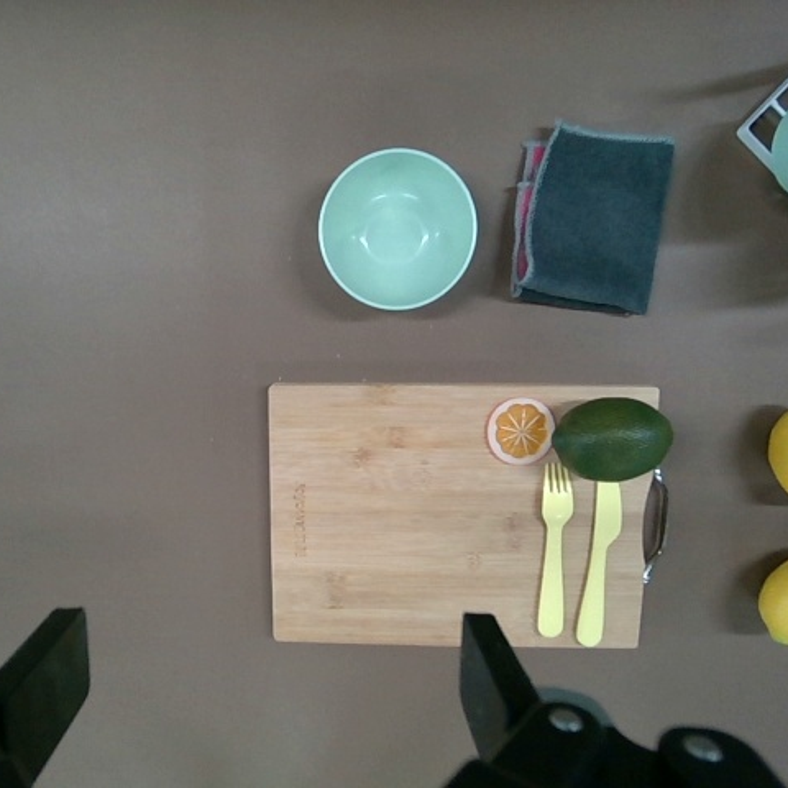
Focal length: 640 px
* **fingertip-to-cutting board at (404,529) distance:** 41.4 centimeters.
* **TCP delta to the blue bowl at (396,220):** Right 7.6 centimeters, up 16.2 centimeters and forward 38.4 centimeters.
